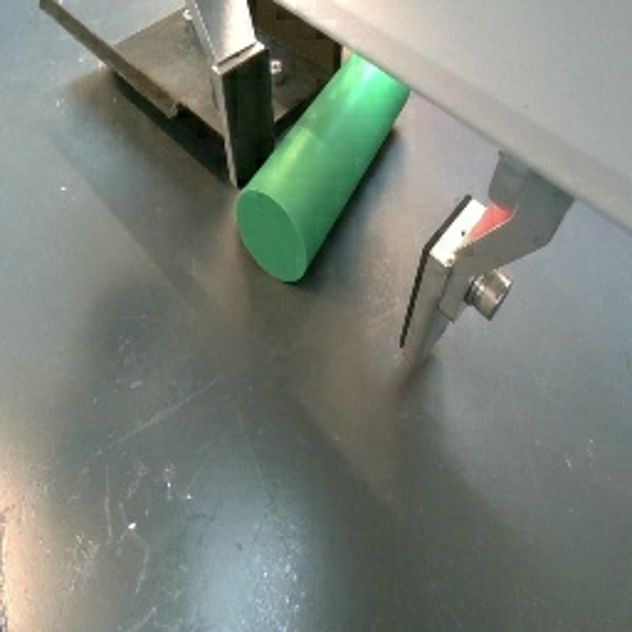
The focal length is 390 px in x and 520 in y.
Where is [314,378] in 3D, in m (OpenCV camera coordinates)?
(0.002, 0.017, 0.135)

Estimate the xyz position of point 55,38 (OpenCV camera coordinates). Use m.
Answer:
(-0.168, -0.138, 0.253)

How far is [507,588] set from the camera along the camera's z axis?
10.4 cm

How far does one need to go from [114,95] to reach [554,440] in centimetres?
24.9

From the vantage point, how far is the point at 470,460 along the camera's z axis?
12.1 centimetres

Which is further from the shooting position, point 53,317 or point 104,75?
point 104,75

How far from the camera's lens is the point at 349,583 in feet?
0.347

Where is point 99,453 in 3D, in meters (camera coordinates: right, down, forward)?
(-0.068, 0.033, 0.124)

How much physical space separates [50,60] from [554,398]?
0.304 meters

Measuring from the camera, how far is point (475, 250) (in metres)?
0.097

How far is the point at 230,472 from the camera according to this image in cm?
12.1

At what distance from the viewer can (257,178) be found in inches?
5.39

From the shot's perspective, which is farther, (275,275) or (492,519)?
(275,275)

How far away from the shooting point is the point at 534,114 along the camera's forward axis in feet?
0.204

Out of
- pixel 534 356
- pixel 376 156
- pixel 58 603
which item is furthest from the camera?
pixel 376 156

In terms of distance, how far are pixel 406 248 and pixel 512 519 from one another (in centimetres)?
8.5

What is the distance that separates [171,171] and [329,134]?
3.37 inches

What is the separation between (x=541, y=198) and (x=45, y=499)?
0.149 meters

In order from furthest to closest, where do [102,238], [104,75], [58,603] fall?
[104,75], [102,238], [58,603]

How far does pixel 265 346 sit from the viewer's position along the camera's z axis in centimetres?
14.1

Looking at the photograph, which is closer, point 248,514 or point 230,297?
point 248,514

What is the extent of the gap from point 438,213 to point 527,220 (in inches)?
3.52

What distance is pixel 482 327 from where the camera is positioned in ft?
0.470
